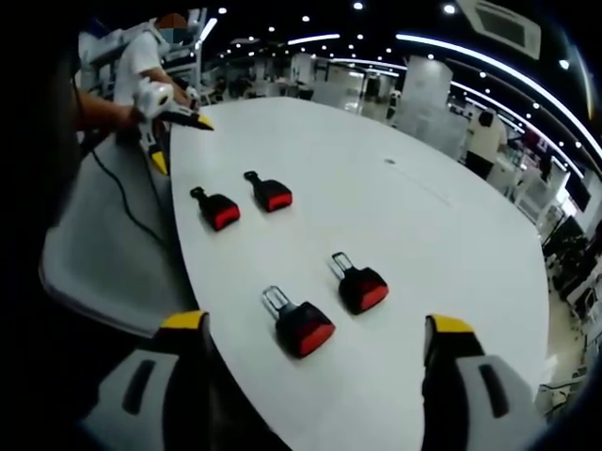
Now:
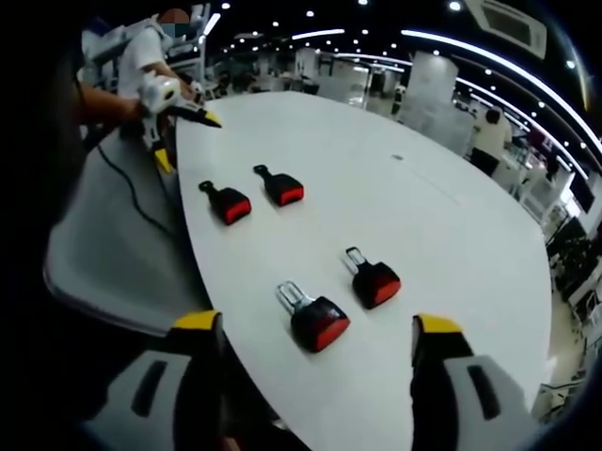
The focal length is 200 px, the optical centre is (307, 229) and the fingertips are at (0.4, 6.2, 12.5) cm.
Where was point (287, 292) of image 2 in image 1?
[272, 297]
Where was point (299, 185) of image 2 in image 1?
[288, 191]
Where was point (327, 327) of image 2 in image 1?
[312, 332]
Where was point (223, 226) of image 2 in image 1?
[212, 232]
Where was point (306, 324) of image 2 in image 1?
[291, 329]
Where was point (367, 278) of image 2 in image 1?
[353, 283]
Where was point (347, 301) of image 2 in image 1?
[333, 306]
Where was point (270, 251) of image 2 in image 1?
[257, 256]
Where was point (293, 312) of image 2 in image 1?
[278, 317]
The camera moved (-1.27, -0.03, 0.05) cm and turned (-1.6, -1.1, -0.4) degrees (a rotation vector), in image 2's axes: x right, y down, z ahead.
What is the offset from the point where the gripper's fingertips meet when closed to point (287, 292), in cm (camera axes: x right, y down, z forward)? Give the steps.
Match in image 1: (272, 297)
Lens distortion: too large to triangulate
Depth by eye: about 23.1 cm
Right of the camera: about -2.4 cm
Down from the camera: about 7.6 cm
From the fingertips = (right, down, depth) - fingertips = (-2.4, 7.6, 23.1) - (0.4, 6.2, 12.5) = (-2.8, 1.4, 10.6) cm
Is that point where the fingertips would close? no
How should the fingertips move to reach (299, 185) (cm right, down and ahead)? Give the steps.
Match in image 1: (288, 191)
Lens distortion: small
Corrected for the turn = (288, 191) rotated by (1.6, 1.1, 0.4) degrees = (292, 185)
Shift in x = 292 - 299 = -7 px, too small to triangulate
Depth by eye: about 33.4 cm
Right of the camera: about -1.3 cm
Down from the camera: about -7.6 cm
From the fingertips = (right, down, depth) - fingertips = (-1.3, -7.6, 33.4) - (0.4, 6.2, 12.5) = (-1.7, -13.8, 20.9) cm
Is that point where the fingertips would close? no
